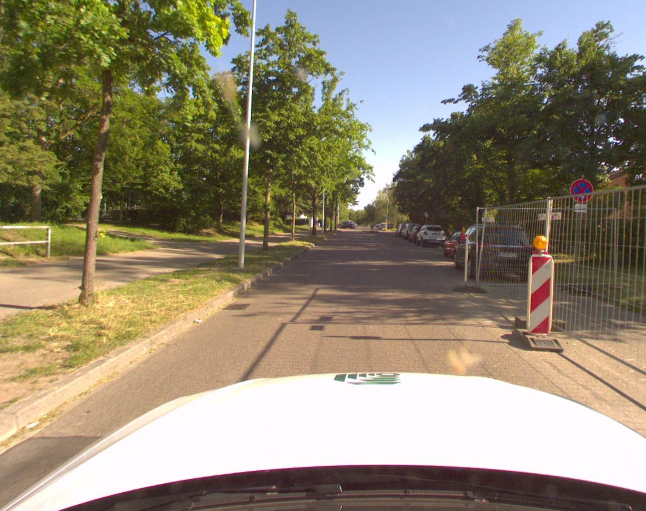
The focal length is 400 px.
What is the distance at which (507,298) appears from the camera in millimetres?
7476

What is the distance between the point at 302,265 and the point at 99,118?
31.0 ft

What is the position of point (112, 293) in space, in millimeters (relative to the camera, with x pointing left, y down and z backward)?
(3716, 647, -7732)

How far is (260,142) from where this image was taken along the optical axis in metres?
18.2

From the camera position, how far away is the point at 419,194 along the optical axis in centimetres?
4762

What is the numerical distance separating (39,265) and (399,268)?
10488 millimetres

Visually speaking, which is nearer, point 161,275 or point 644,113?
point 161,275

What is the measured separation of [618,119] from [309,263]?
17.6 m

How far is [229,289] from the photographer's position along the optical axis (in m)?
8.93

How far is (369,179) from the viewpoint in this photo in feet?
116

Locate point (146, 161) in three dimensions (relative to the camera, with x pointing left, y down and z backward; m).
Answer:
(12.54, -6.81, -29.97)

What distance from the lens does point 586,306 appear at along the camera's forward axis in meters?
7.77

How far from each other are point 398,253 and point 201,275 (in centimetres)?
1256

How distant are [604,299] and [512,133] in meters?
11.7

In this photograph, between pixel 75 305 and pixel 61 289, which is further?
pixel 61 289

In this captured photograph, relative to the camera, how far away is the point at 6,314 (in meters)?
6.57

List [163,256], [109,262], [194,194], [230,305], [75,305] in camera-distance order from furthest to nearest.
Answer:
[194,194] > [163,256] > [109,262] > [230,305] > [75,305]

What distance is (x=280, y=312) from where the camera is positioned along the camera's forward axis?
7.30 metres

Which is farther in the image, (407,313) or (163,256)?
(163,256)

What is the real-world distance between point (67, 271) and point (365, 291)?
24.7 feet

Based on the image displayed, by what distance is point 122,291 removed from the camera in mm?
8067

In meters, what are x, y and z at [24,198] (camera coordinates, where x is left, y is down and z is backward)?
(13.79, -2.69, -20.09)

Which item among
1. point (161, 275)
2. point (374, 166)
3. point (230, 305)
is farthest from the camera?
point (374, 166)
